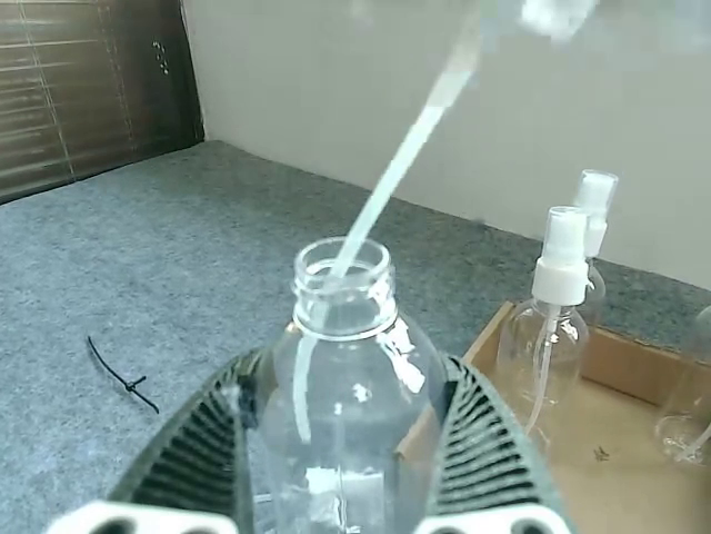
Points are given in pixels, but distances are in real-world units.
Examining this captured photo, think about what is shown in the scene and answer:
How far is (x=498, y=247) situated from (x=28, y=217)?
0.506 metres

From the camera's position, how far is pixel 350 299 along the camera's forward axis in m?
0.102

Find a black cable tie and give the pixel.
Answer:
(130, 387)

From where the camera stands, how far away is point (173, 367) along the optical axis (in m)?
0.351

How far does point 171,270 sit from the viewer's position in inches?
17.98

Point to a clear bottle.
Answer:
[346,377]

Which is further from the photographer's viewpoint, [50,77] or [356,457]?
[50,77]

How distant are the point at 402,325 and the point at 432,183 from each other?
17.79 inches

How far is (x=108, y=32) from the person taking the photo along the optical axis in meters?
0.616

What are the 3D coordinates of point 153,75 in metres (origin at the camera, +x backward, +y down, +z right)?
(-0.673, -0.258, -0.287)

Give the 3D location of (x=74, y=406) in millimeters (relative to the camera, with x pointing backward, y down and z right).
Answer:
(-322, 89, -188)

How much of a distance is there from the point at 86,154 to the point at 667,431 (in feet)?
2.283

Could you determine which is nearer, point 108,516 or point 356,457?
point 108,516

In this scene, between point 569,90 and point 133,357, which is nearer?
point 133,357

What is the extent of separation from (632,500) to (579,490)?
27mm

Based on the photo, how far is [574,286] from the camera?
0.738ft

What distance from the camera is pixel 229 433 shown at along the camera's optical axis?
0.098 meters

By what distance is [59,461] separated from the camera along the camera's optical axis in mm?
287

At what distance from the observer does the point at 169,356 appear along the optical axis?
0.361 m
